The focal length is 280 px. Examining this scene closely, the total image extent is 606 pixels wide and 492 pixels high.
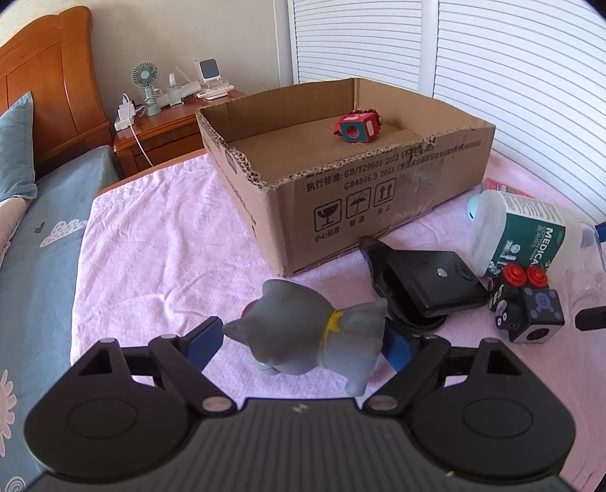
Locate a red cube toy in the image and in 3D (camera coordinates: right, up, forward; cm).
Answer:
[358,129], at (6.7, 14.1, 29.1)

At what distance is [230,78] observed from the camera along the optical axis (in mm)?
1041

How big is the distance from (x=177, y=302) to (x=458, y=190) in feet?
0.873

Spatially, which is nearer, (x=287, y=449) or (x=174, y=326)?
(x=287, y=449)

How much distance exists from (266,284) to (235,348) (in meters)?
0.054

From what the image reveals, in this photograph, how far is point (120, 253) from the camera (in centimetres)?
22.8

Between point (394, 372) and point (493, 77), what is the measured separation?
2.017ft

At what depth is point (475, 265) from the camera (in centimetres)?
17.9

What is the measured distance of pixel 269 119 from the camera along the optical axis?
0.354 metres

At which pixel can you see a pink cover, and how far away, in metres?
(159,242), 0.233 metres

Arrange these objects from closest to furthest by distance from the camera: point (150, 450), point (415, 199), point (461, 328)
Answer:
point (150, 450) < point (461, 328) < point (415, 199)

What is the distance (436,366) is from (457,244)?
167mm

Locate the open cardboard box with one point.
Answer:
(379, 189)

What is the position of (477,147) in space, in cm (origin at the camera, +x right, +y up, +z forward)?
(16.8, 10.1, 21.2)

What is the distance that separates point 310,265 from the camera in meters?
0.196

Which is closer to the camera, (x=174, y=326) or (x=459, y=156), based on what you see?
(x=174, y=326)

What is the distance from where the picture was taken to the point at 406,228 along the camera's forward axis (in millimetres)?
223

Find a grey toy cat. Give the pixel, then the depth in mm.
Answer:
[314, 333], 116 mm

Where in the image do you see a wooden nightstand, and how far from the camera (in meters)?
[163, 133], 0.711 meters

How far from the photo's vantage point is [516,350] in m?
0.137

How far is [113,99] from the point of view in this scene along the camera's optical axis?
2.633 feet

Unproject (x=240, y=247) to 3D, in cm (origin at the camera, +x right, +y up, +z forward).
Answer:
(-4.7, 0.5, 22.2)

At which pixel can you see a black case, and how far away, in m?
[428,284], 0.153 m
